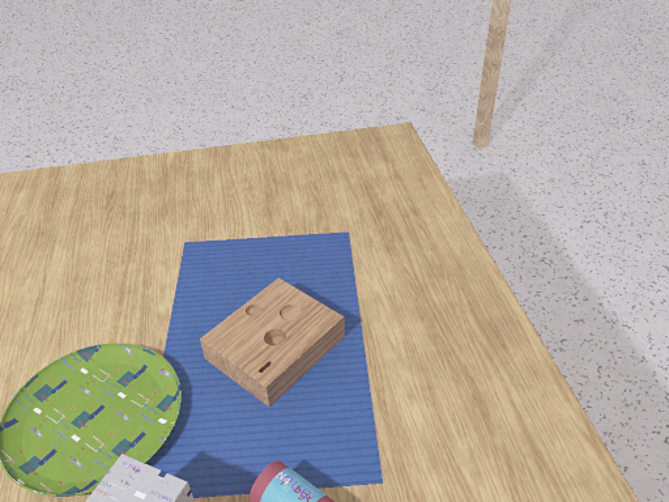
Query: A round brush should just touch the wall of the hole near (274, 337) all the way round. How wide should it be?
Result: 2.9 centimetres
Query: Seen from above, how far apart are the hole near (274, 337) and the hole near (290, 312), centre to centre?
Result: 4.8 centimetres
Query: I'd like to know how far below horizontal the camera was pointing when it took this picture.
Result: 41 deg
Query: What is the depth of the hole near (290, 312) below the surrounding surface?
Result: 0.5 centimetres
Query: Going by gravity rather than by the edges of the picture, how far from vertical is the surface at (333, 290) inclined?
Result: 90 deg
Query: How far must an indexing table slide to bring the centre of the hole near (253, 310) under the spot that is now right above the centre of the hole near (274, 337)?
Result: 6.0 centimetres
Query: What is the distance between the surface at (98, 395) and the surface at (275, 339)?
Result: 23.8 centimetres
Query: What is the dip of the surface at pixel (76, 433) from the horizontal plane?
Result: 0 deg
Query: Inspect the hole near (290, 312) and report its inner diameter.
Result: 3.1 centimetres
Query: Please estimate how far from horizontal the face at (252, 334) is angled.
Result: 0 deg
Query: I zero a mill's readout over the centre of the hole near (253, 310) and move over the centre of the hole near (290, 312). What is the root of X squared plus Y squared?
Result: 5.2 centimetres
